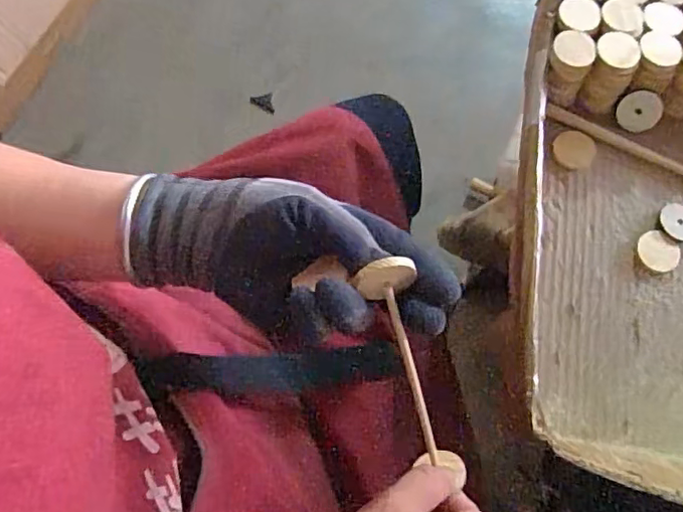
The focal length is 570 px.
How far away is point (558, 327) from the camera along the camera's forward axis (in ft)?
1.446

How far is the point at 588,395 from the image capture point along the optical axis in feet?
1.397

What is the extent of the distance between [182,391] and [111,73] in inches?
47.75

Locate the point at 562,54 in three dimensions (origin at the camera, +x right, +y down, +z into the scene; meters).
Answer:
(0.180, -0.164, 0.454)

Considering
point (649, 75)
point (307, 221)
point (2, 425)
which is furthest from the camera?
point (649, 75)

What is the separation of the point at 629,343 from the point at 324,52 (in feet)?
3.642

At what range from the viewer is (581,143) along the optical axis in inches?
19.02

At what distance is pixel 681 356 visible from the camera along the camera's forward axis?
0.427 m

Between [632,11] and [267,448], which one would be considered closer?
[267,448]

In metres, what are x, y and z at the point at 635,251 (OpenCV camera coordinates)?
(0.241, -0.003, 0.453)

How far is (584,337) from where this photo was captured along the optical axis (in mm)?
436

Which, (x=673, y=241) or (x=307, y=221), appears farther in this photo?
(x=673, y=241)

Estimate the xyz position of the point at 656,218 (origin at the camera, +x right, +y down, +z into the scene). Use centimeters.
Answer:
(26.0, -3.1, 45.6)

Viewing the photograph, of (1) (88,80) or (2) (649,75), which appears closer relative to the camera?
(2) (649,75)

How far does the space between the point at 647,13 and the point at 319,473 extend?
46.8 cm

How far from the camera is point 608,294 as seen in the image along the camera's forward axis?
1.460 ft

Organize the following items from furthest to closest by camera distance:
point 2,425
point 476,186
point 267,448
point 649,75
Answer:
point 476,186 → point 649,75 → point 267,448 → point 2,425

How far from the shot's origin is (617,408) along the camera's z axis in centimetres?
42.3

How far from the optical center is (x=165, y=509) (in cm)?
30.6

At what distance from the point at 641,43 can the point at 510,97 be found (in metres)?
0.691

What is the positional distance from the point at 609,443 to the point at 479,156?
2.616ft

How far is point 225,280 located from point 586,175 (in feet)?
1.045

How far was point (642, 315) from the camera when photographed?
0.437m
